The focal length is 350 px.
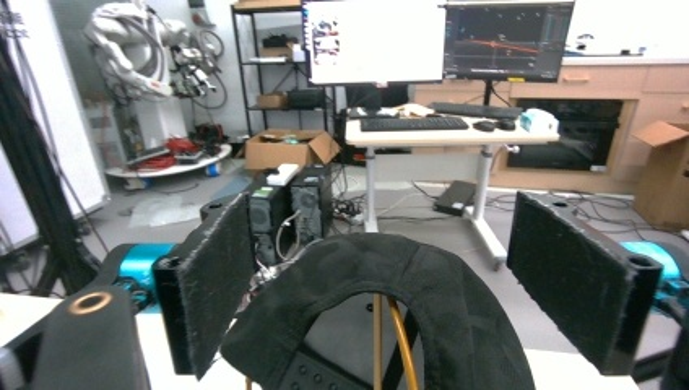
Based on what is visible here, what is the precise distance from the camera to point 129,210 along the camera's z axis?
2295 millimetres

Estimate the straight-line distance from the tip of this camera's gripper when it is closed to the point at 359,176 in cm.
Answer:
262.3

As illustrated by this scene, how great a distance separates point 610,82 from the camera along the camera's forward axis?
2030 millimetres

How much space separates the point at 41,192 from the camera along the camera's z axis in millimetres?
1138

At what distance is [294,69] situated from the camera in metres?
3.108

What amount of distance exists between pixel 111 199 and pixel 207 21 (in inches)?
66.26

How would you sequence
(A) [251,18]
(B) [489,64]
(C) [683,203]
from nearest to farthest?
(B) [489,64] → (C) [683,203] → (A) [251,18]

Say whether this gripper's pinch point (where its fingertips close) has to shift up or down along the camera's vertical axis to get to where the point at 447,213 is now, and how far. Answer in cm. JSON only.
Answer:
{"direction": "down", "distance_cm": 10.9}

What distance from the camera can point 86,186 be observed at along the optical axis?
2009 mm

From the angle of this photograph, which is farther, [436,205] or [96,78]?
[96,78]

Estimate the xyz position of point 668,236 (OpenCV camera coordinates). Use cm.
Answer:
(168.3, 21.8, 182.1)

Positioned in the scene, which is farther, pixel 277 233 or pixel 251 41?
pixel 251 41

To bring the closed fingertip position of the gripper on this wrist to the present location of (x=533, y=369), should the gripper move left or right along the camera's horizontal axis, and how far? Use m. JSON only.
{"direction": "right", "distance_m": 0.213}

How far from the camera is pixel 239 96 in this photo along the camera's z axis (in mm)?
3230

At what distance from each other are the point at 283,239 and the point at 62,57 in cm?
144.2

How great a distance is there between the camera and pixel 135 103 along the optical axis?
2688 millimetres

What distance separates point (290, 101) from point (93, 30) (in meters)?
1.407

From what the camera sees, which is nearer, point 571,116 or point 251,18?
point 571,116

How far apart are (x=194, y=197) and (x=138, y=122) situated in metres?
0.862

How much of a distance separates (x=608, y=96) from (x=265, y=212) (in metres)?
2.069

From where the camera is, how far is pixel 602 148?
87.50 inches

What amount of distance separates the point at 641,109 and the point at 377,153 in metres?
1.587

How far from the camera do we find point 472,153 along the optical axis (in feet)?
6.057

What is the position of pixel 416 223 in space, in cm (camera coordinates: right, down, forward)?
(41.4, 16.7, 202.9)

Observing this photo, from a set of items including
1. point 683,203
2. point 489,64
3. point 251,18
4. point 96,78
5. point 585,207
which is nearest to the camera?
point 489,64

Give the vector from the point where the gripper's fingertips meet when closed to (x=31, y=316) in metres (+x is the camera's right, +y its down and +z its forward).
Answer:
(-0.474, 0.174, 0.409)

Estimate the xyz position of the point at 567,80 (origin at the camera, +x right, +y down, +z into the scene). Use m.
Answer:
(1.330, -0.679, 2.087)
